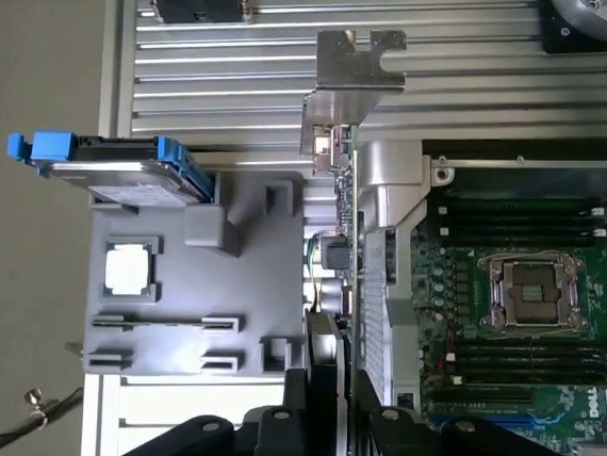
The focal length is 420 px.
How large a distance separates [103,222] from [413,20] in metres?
0.402

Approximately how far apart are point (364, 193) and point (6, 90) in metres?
1.543

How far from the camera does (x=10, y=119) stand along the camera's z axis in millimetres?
1345

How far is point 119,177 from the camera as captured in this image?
12.04 inches

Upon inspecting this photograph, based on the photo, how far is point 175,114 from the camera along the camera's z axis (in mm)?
456

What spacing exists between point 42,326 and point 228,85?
3.851 feet

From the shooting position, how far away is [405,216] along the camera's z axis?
0.274 metres

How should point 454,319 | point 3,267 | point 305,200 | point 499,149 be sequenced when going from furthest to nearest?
1. point 3,267
2. point 305,200
3. point 454,319
4. point 499,149

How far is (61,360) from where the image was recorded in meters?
1.246

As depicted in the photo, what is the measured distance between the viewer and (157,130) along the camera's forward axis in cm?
45.2

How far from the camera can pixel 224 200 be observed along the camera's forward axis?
0.429 metres

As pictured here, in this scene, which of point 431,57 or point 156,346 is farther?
point 431,57

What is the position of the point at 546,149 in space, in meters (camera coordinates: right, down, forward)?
(0.156, -0.050, 0.269)

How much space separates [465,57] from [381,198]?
28.6 centimetres

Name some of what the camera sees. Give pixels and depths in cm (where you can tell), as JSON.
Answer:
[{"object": "grey holder", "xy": [196, 285], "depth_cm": 42.1}, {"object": "slatted table", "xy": [466, 30], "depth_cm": 46.7}, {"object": "silver bracket", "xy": [353, 78]}]

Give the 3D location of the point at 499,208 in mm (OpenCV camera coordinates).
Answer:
(193, -19, 415)

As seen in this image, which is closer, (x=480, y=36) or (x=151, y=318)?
(x=151, y=318)

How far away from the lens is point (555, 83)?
0.459 meters
